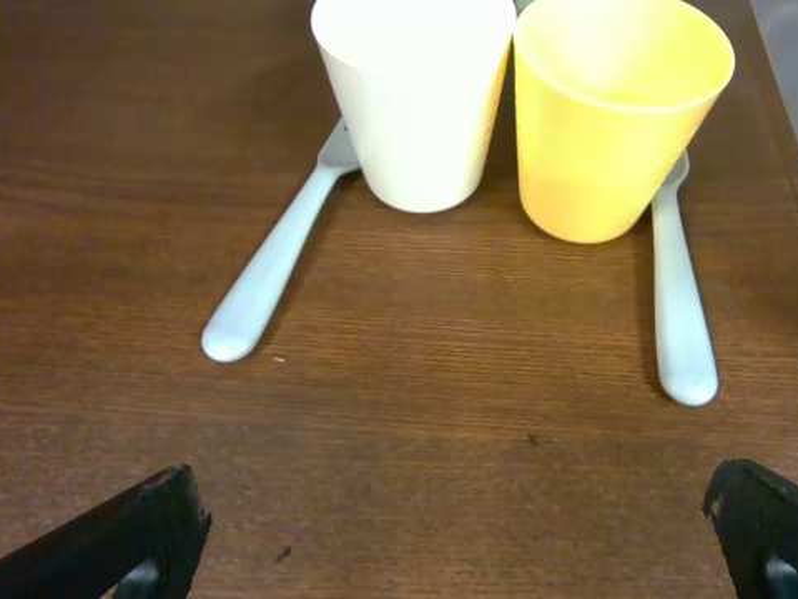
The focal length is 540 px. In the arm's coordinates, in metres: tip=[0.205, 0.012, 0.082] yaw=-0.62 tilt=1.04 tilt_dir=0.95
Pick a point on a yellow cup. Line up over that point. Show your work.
Yellow cup: pixel (624, 60)
Spot straight below the gripper: (459, 567)
Offset right in the image ≈ 0.064 m
Offset up in the image ≈ 0.184 m
Image right, in the arm's axes = (cos(yaw), sin(yaw)) = (cos(-0.62), sin(-0.62)) = (0.814, -0.581)
Image up, in the arm's axes = (-sin(yaw), cos(yaw)) = (0.581, 0.814)
Move = offset right · image right + offset up · image up = 0.064 · (0.814, -0.581) + 0.184 · (0.581, 0.814) = (0.159, 0.113) m
Goal = tip + move = (0.205, 0.012) + (0.159, 0.113) = (0.364, 0.125) m
Distance to move = √(0.159² + 0.113²) = 0.195 m
Lined up to begin with (within 0.02 m)? 0.195 ≥ 0.02, so no
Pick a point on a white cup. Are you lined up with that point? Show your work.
White cup: pixel (443, 32)
Spot straight below the gripper: (459, 567)
Offset right in the image ≈ -0.011 m
Offset up in the image ≈ 0.189 m
Image right, in the arm's axes = (cos(yaw), sin(yaw)) = (cos(-0.62), sin(-0.62)) = (0.814, -0.581)
Image up, in the arm's axes = (-sin(yaw), cos(yaw)) = (0.581, 0.814)
Move = offset right · image right + offset up · image up = -0.011 · (0.814, -0.581) + 0.189 · (0.581, 0.814) = (0.101, 0.160) m
Goal = tip + move = (0.205, 0.012) + (0.101, 0.160) = (0.306, 0.172) m
Distance to move = √(0.101² + 0.160²) = 0.189 m
Lined up (within 0.02 m)? 0.189 ≥ 0.02, so no
